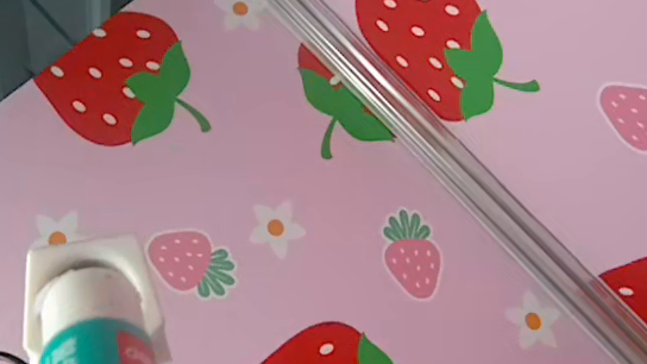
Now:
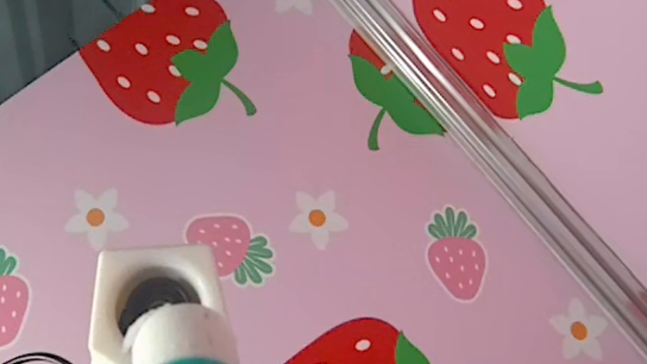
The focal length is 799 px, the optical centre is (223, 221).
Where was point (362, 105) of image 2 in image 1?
[313, 116]
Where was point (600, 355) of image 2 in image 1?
[554, 343]
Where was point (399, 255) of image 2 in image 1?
[356, 259]
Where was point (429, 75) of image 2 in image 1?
[377, 83]
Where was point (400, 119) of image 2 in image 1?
[351, 127]
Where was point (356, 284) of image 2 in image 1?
[316, 291]
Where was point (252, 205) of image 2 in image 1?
[212, 219]
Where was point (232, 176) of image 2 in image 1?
[190, 192]
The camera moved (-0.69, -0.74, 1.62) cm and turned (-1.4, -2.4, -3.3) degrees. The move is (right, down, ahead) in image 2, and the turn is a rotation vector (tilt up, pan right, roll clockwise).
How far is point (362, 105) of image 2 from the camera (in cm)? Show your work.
Match in image 1: (313, 116)
Lens distortion: small, but non-square pixels can throw off triangulation
Depth by eye ≈ 88.7 cm
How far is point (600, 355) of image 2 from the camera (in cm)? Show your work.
Match in image 1: (554, 343)
Lens distortion: small, but non-square pixels can throw off triangulation
Depth by eye ≈ 82.9 cm
